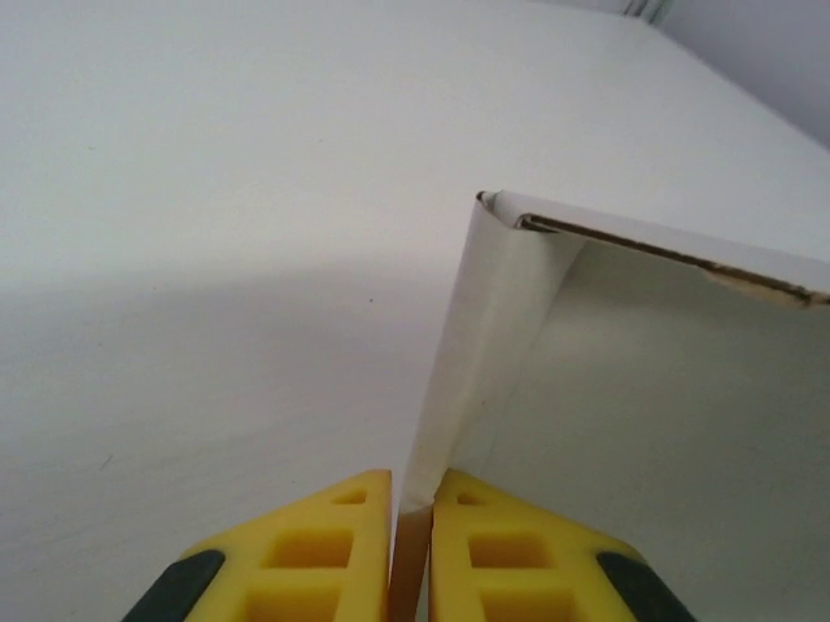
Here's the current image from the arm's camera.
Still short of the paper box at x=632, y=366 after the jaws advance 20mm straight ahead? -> Yes
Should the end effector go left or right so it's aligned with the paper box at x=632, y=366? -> Right
